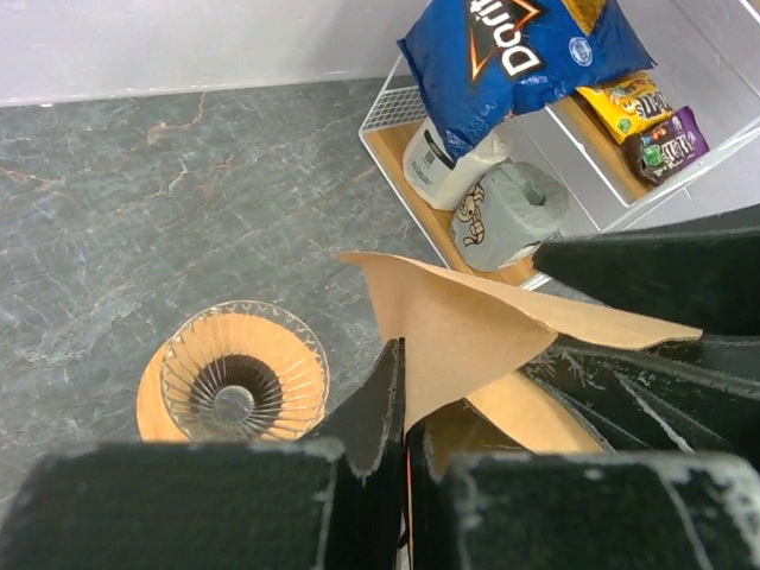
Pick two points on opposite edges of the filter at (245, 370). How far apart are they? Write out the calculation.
Real size ≈ 11.0 cm
Edge pixels: (162, 370), (328, 370)
Size in pixels = 328 - 162 = 166 px
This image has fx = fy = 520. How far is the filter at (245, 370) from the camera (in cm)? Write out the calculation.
Depth = focal length × real size / size in pixels = 520 × 11.0 / 166 = 34.5 cm
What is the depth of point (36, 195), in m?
0.483
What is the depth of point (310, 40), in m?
0.653
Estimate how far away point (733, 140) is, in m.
0.452
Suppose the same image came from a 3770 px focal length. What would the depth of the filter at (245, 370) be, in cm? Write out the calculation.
Depth = focal length × real size / size in pixels = 3770 × 11.0 / 166 = 249.8 cm
